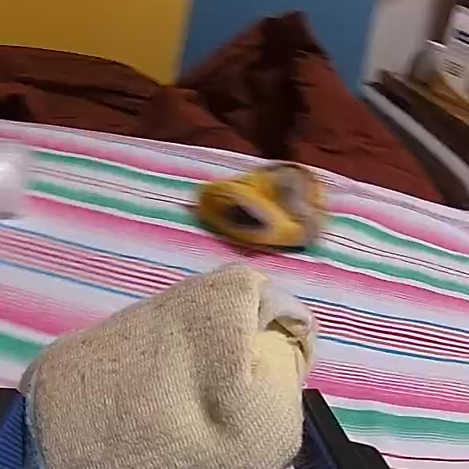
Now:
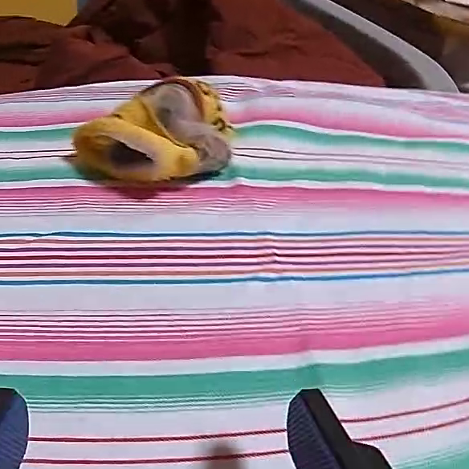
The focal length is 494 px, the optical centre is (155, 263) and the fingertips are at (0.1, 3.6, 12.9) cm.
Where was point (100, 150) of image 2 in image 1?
[219, 208]
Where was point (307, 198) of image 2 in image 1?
[374, 285]
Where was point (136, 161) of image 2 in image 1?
[248, 224]
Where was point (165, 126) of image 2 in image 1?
[280, 201]
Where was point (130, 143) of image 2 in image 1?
[248, 208]
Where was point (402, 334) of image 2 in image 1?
[435, 402]
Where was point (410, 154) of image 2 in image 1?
[460, 266]
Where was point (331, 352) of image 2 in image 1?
[379, 404]
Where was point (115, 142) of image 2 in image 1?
[234, 204]
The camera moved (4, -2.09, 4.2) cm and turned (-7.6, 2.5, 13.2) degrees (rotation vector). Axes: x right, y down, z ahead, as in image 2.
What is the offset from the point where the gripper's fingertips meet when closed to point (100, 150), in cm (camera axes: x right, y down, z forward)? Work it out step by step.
Same point in image 1: (219, 208)
Lens distortion: small
Without the rotation = (219, 208) rotated by (7.6, -2.5, -13.2) degrees = (177, 130)
Disparity in x = 177 − 100 = 77 px
Pixels from centre = 177 − 155 = 22 px
Depth = (focal length × move right − pixels from centre × move ahead) / disparity = (494 × 4 − 22 × 4.2) / 77 = (1976 − 92.4) / 77 = 1883.6 / 77 = 24.5 cm
Right of the camera = (x − centre x) × depth / focal length = (100 − 155) × 24.5 / 494 = -2.7 cm
Down from the camera = (y − centre y) × depth / focal length = (150 − 263) × 24.5 / 494 = -5.6 cm
From the fingertips = (right, down, depth) − fingertips = (-2.7, -5.6, 24.5) − (0.1, 3.6, 12.9) = (-2.8, -9.2, 11.6) cm
Would closing now pinch that exact spot? no
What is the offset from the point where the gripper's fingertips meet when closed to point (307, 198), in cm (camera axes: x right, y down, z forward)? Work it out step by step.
Same point in image 1: (374, 285)
Lens distortion: too large to triangulate
Estimated depth ≈ 25.3 cm
Right of the camera ≈ 8.1 cm
Down from the camera ≈ -3.5 cm
From the fingertips = (right, down, depth) − fingertips = (8.1, -3.5, 25.3) − (0.1, 3.6, 12.9) = (8.0, -7.1, 12.4) cm
Would closing now pinch that exact spot? no
